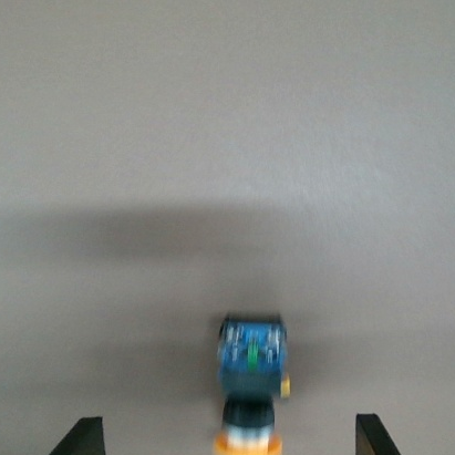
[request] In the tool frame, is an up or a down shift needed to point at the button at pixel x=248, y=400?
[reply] Down.
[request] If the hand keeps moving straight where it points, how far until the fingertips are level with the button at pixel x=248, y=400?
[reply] 6.8 cm.
